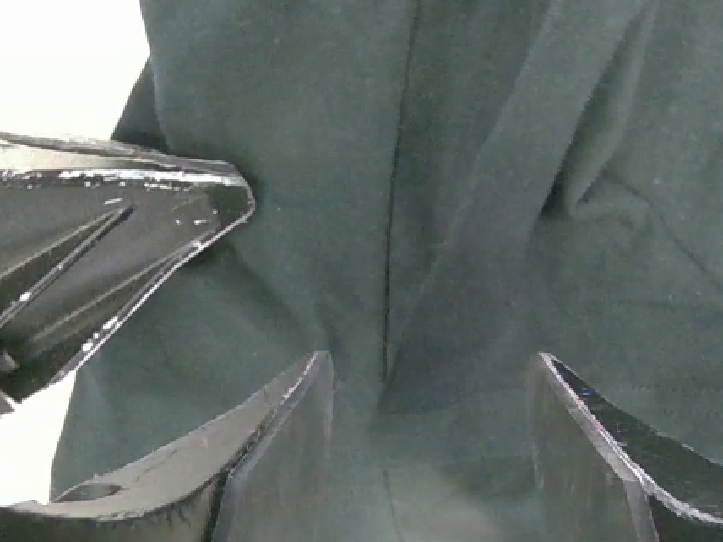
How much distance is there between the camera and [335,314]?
0.696ft

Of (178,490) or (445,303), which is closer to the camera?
(178,490)

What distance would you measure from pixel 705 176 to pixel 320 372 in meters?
0.124

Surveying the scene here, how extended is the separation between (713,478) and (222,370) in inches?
6.75

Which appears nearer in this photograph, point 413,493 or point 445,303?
point 445,303

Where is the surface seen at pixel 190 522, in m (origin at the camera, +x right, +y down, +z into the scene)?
(-0.018, 0.026, 0.071)

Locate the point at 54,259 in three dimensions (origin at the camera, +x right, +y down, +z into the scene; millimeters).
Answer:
(-70, -3, 161)

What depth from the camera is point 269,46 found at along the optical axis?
185 mm

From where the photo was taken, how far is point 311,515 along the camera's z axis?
0.432ft

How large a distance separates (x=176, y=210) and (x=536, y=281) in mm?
104

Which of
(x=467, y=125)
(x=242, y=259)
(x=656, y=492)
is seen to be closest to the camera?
(x=656, y=492)

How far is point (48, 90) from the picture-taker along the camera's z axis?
8.10 inches

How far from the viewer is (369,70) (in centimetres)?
18.6

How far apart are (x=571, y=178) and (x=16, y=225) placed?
13.8 cm

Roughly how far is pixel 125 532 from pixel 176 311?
167 millimetres

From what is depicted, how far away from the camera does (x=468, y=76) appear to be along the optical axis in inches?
7.26

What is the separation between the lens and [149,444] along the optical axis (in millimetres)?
235

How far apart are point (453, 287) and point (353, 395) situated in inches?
2.06

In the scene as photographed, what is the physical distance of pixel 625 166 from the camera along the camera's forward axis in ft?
0.603

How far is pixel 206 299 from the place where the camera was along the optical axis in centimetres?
21.6

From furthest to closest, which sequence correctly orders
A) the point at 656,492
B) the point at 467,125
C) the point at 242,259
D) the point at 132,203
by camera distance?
the point at 242,259 > the point at 467,125 > the point at 132,203 > the point at 656,492

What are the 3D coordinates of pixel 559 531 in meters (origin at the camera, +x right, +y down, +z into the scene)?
(0.035, 0.046, 0.113)

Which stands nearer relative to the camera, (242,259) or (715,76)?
(715,76)
